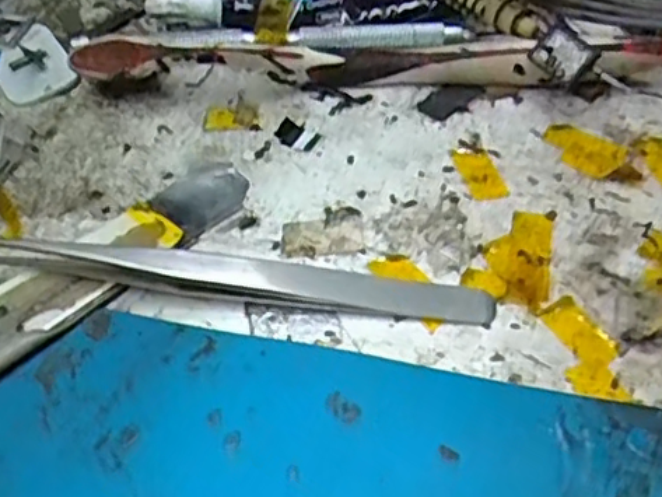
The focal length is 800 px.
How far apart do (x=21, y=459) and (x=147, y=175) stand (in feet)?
0.294

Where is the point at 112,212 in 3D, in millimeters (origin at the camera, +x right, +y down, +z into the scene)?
(-60, -10, 220)

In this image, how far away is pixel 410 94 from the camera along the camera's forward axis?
0.247 meters

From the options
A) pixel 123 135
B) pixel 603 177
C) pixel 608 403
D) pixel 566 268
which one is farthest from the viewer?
pixel 123 135

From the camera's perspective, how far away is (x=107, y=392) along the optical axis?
180 mm

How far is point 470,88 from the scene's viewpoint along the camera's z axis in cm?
24.6

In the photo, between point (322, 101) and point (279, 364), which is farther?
point (322, 101)

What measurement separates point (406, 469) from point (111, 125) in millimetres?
143

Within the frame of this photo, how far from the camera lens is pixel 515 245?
0.204 m

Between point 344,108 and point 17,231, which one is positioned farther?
point 344,108

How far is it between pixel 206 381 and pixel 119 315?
3.1 centimetres

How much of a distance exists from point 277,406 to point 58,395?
0.165ft

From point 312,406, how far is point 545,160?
10.1 centimetres

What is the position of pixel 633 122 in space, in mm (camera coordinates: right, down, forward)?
(89, -37, 234)

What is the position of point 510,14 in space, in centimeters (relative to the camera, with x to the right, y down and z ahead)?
(5.4, -7.0, 23.9)

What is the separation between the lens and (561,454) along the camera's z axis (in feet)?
0.535

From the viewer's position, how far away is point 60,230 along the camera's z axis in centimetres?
21.6

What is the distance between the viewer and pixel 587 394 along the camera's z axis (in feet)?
0.571

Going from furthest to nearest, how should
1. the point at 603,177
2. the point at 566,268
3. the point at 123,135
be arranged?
the point at 123,135 > the point at 603,177 > the point at 566,268

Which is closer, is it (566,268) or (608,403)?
(608,403)

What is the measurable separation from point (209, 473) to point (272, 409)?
0.019 metres

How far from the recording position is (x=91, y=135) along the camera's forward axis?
24.3 centimetres

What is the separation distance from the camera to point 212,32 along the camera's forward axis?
261 mm
